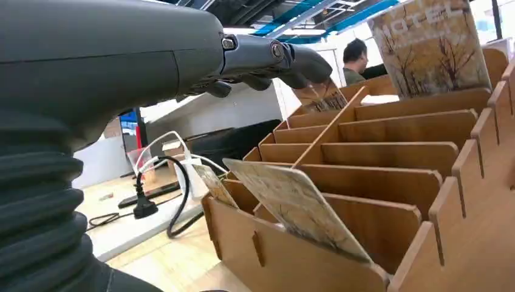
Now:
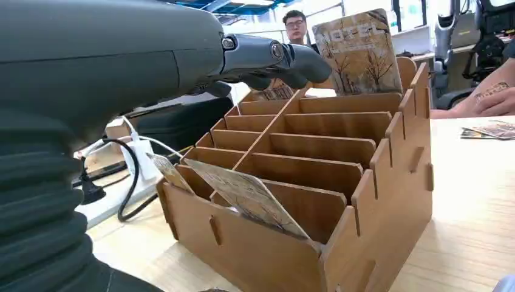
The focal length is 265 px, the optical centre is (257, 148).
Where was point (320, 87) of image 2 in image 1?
[380, 94]
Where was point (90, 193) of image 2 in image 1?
[143, 208]
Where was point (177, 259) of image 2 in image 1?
[218, 280]
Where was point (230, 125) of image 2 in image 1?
[279, 139]
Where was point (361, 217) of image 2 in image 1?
[443, 239]
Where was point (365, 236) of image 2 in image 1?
[450, 267]
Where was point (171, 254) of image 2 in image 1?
[213, 275]
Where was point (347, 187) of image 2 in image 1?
[420, 200]
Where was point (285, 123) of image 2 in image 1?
[339, 133]
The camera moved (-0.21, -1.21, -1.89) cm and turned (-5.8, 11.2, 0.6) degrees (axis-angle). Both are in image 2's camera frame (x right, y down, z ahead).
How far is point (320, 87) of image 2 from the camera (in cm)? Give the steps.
Same point in image 1: (380, 94)
Lens distortion: small
Without the rotation = (380, 94) rotated by (5.8, -11.2, -0.6) degrees = (323, 69)
Shift in y = 69 - 87 = -18 px
Pixels from centre = 69 - 148 = -79 px
Depth = (focal length * move down - pixels from centre * move ahead) / shift = (265 * (-1.21) - (-79) * (-1.89)) / (-18) = (-320.65 - 149.31) / (-18) = -469.96 / (-18) = 26.1 cm
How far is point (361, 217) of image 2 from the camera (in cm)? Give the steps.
Same point in image 1: (443, 239)
Lens distortion: small
Without the rotation = (443, 239) rotated by (5.8, -11.2, -0.6) degrees = (371, 201)
Shift in y = 201 - 217 = -16 px
Pixels from centre = 201 - 148 = 53 px
Depth = (focal length * move down - pixels from centre * move ahead) / shift = (265 * (-1.21) - 53 * (-1.89)) / (-16) = (-320.65 - (-100.17)) / (-16) = -220.48 / (-16) = 13.8 cm
